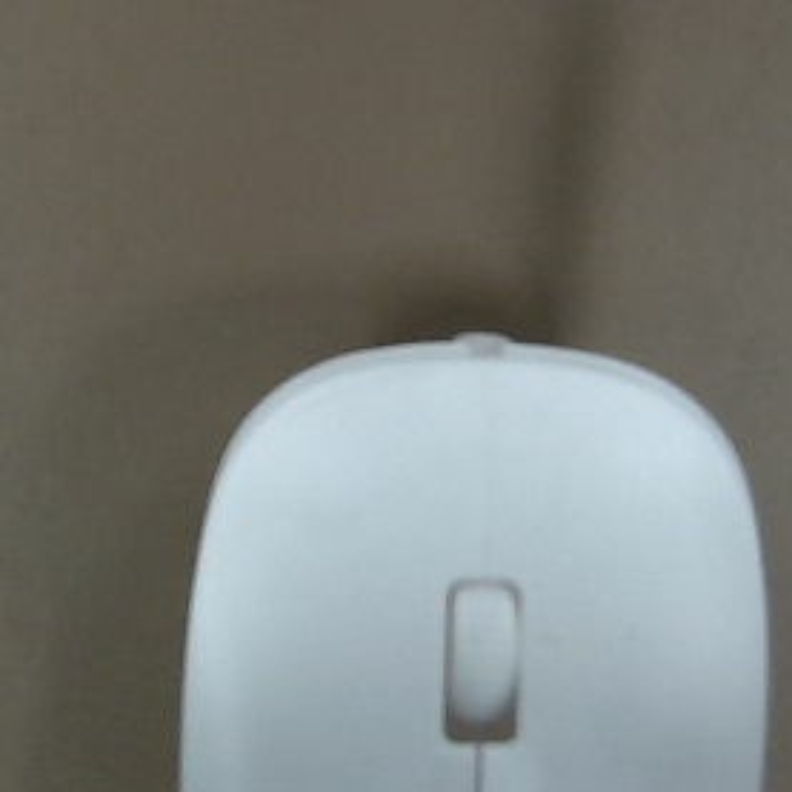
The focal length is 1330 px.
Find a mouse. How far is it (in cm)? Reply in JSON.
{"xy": [478, 627], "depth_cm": 13.2}
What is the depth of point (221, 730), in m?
0.133
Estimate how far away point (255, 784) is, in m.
0.134
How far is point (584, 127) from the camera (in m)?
0.142
